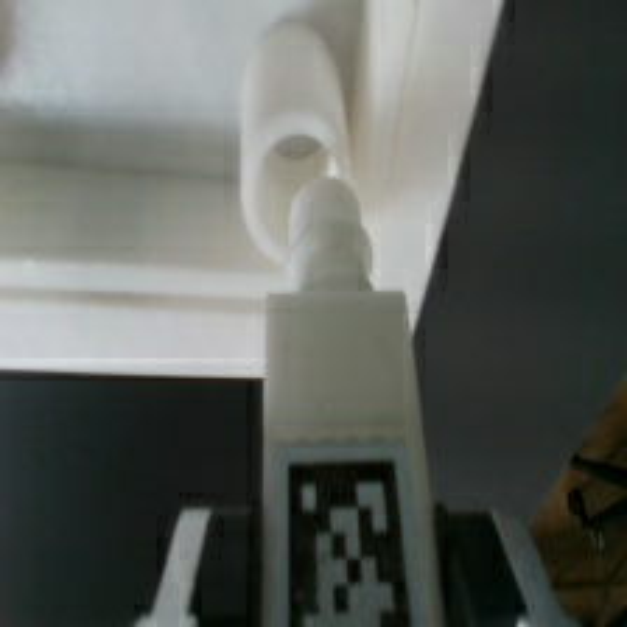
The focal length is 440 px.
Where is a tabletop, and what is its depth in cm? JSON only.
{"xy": [107, 460], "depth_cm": 22.4}
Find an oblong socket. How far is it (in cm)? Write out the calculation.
Position in the image: (289, 118)
Opposite edges: (243, 141), (349, 144)
Span in pixels = √((349 - 243)² + (144 - 141)²) = 106 px
True span ≈ 2.9 cm
Distance from the camera = focal length × true span / span in pixels = 440 × 2.9 / 106 = 12.0 cm
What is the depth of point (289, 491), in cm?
7.3
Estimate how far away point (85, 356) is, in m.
0.14
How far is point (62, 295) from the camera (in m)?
0.13
